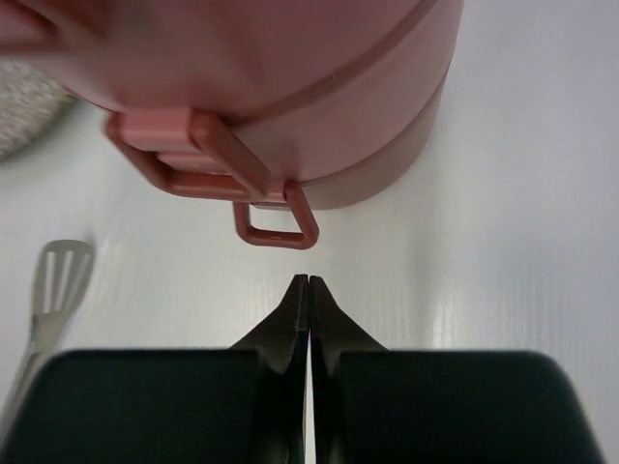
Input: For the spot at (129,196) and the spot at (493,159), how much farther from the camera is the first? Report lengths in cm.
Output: 5.7 centimetres
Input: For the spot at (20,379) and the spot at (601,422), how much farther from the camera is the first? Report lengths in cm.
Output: 8.4 centimetres
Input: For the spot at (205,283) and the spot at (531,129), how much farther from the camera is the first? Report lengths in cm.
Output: 3.9 centimetres
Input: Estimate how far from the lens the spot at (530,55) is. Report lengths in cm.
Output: 23.5 centimetres
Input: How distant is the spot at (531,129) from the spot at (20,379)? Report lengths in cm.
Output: 40.8 centimetres
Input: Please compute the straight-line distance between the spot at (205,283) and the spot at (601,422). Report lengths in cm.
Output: 25.4 centimetres
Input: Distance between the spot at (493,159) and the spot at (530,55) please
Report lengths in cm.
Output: 7.0 centimetres
